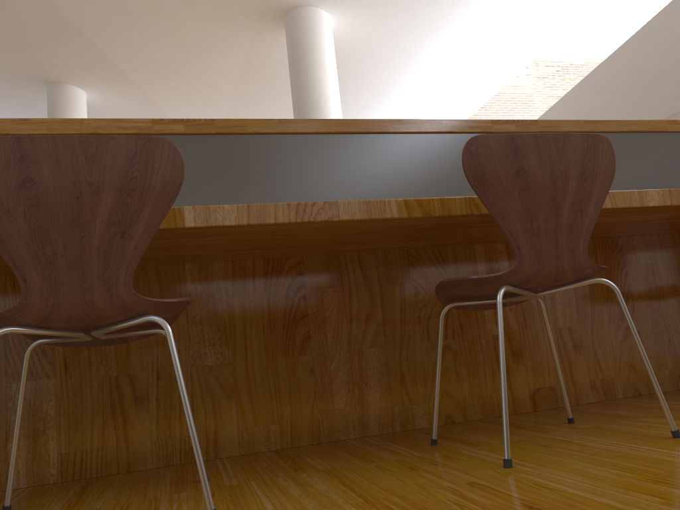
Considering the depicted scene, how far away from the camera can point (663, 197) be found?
1.64 metres

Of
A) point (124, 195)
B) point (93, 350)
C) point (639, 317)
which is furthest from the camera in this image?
point (639, 317)

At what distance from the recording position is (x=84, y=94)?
700 centimetres

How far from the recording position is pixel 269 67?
6.25 m

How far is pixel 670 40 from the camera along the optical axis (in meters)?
3.58

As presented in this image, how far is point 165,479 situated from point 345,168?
108cm

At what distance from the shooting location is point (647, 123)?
2.30 m

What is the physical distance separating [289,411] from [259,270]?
42 cm

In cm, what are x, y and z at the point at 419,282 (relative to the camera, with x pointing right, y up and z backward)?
(25, -9, -189)

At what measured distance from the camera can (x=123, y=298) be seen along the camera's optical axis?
106cm

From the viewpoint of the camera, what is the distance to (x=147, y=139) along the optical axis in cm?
109

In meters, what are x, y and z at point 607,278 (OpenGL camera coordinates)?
(0.94, -0.08, -2.08)

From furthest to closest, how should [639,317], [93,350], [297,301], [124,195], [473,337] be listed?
[639,317] → [473,337] → [297,301] → [93,350] → [124,195]

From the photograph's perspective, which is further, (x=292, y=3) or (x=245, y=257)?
(x=292, y=3)

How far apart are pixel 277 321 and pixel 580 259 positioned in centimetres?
86

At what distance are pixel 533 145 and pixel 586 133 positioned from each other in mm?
150

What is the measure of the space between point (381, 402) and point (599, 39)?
372 cm

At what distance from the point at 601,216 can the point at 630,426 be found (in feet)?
1.92

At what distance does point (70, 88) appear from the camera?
22.5ft

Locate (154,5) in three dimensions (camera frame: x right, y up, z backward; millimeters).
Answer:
(-1640, 2203, -5203)

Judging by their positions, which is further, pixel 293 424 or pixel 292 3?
pixel 292 3

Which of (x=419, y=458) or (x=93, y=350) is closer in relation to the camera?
(x=419, y=458)

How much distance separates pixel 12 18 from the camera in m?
5.50
